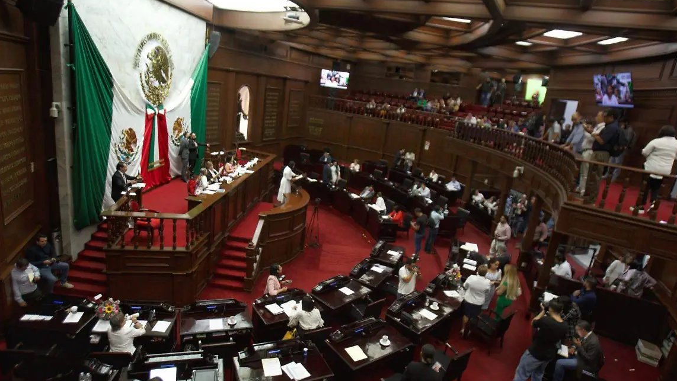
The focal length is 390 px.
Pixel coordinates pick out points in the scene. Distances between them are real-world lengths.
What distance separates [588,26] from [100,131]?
1097 cm

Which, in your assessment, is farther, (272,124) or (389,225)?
(272,124)

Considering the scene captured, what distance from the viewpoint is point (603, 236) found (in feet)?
21.9

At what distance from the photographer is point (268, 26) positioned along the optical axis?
13.3 meters

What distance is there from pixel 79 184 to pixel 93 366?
406 cm

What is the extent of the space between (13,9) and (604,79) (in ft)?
46.7

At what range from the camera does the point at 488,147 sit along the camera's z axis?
13250mm

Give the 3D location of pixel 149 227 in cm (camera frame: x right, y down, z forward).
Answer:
(-359, 71, 747)

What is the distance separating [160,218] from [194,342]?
2.61 meters

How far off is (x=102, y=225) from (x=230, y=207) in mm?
2786

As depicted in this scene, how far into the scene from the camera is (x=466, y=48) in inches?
584

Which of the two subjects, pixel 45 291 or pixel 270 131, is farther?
pixel 270 131

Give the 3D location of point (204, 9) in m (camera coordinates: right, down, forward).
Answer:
(-4.27, -5.77, 12.56)

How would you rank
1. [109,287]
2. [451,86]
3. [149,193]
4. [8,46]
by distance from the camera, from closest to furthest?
[8,46] → [109,287] → [149,193] → [451,86]

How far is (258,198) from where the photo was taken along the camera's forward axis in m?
12.6

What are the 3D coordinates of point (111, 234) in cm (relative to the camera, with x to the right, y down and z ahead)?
(-412, 81, 712)

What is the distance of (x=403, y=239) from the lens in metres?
12.9

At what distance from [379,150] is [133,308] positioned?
15.6 m

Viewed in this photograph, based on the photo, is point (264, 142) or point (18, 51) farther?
point (264, 142)

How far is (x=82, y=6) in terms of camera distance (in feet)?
24.7

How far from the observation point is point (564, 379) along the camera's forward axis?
6.52 m

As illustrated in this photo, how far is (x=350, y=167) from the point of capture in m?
18.1

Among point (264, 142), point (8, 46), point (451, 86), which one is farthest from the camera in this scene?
point (451, 86)
